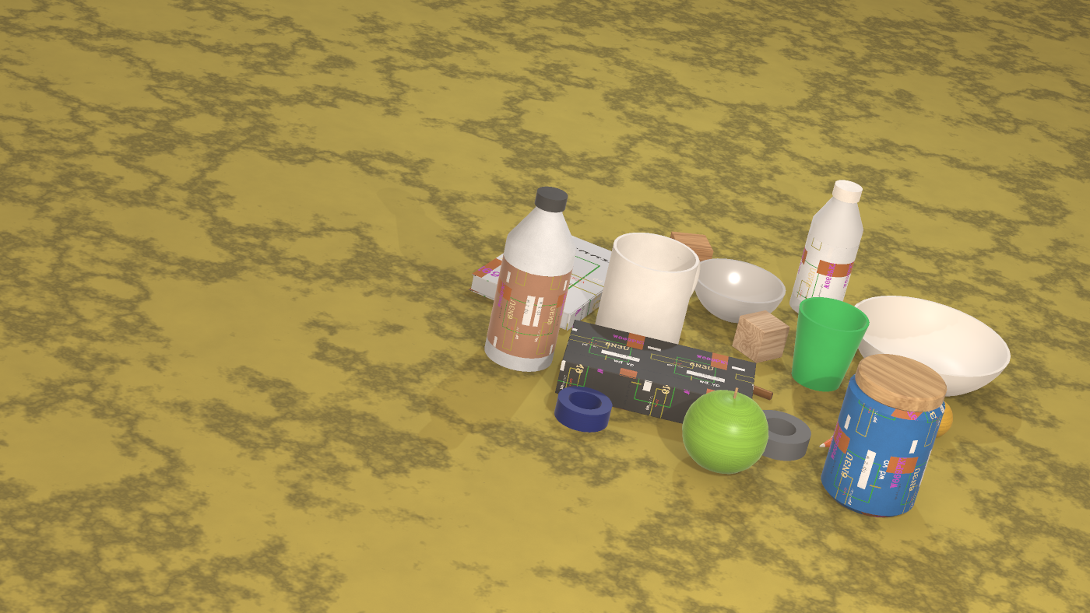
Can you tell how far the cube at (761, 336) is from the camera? Around 6.8 feet.
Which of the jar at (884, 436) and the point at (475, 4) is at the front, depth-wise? The jar at (884, 436).
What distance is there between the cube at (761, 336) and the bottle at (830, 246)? Around 0.5 feet.
